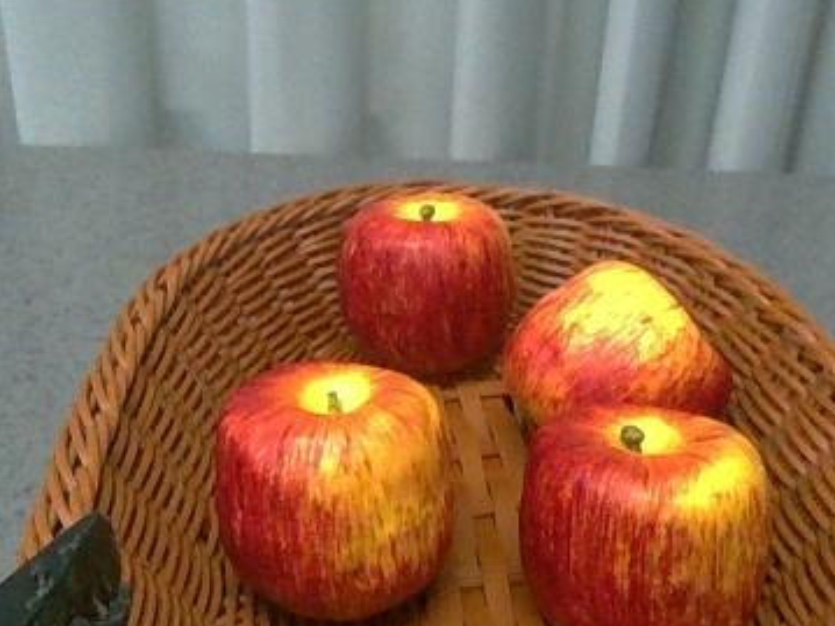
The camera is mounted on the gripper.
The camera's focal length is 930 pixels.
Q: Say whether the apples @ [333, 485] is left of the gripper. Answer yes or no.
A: Yes.
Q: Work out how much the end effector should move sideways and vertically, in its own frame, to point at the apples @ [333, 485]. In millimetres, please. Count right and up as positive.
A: (-28, -83)
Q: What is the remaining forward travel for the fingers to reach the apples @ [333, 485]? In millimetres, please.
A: 103
